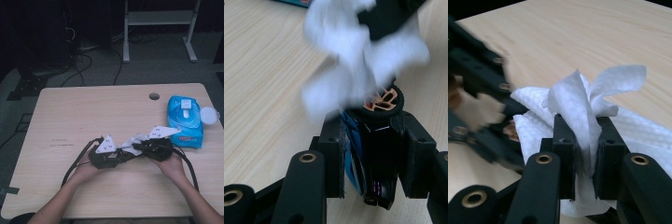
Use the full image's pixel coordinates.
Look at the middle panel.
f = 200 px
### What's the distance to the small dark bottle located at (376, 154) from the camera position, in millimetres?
80 millimetres

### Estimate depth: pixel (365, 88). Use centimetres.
8.2 centimetres

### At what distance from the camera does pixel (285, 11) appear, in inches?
11.5 inches

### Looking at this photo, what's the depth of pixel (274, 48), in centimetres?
23.6 centimetres

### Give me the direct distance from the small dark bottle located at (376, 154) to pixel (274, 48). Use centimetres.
19.9 centimetres

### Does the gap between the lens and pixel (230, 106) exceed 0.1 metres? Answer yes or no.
yes

